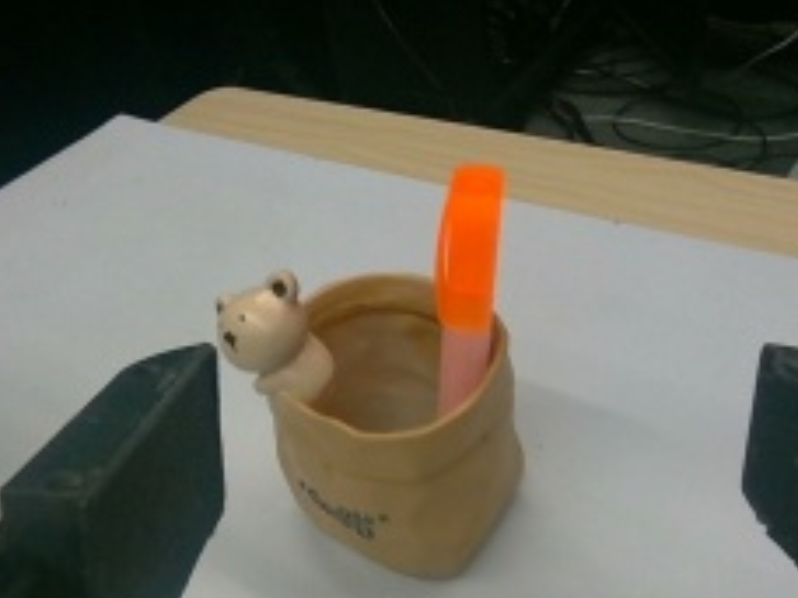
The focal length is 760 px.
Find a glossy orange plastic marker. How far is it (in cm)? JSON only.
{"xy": [474, 194], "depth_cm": 19.3}
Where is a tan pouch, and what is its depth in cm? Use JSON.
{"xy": [404, 477], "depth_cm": 21.4}
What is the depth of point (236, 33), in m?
1.388
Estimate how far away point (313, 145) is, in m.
0.538
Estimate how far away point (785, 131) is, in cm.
155.0
